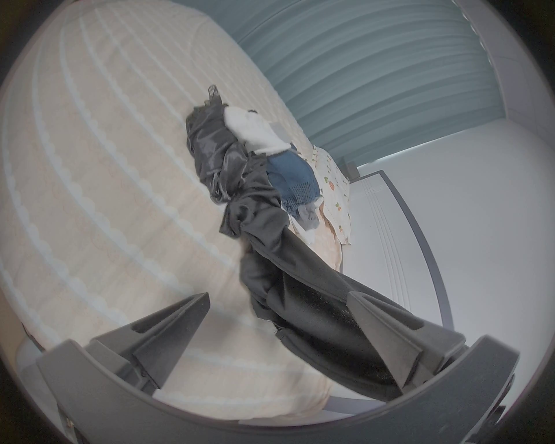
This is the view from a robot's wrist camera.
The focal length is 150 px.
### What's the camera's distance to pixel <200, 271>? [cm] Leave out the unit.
20.7

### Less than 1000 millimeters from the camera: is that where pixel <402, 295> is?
yes

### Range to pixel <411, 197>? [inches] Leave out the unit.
28.8

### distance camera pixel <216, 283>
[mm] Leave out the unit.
222

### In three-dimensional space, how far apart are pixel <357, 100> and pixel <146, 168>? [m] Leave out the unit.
1.586

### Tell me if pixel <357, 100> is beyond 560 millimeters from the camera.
yes

